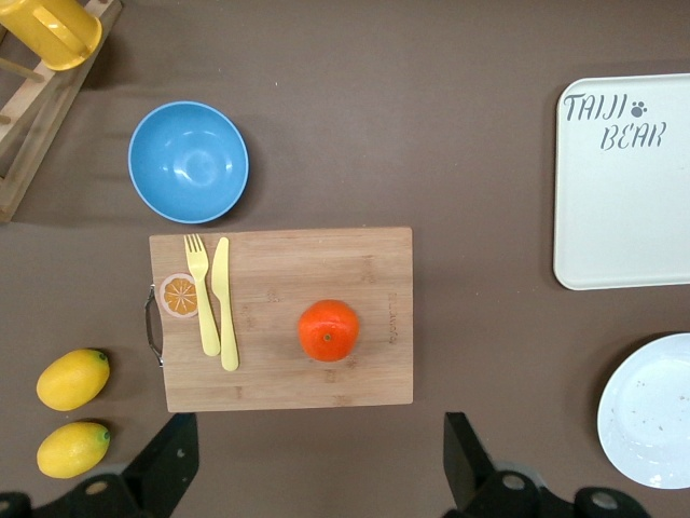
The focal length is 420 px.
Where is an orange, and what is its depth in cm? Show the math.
Pixel: (329, 326)
Edge pixels: (328, 299), (328, 360)
Apparent size = 360 - 299 = 61 px
Actual size ≈ 7.4 cm
Distance from the camera = focal length * actual size / apparent size = 420 * 7.4 / 61 = 51.0 cm
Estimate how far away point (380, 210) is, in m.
0.537
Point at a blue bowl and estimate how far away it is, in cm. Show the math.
Pixel: (188, 151)
Edge pixels: (188, 101), (188, 222)
Apparent size = 222 - 101 = 121 px
Actual size ≈ 13.6 cm
Distance from the camera = focal length * actual size / apparent size = 420 * 13.6 / 121 = 47.2 cm
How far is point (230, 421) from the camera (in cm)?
57.3
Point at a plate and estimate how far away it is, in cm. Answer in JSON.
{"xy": [643, 420], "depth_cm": 58.7}
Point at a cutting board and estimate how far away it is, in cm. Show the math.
Pixel: (284, 270)
Edge pixels: (161, 323), (412, 315)
Apparent size = sqrt((412 - 161)^2 + (323 - 315)^2) = 251 px
Actual size ≈ 32.5 cm
Distance from the camera = focal length * actual size / apparent size = 420 * 32.5 / 251 = 54.4 cm
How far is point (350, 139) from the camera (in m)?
0.522
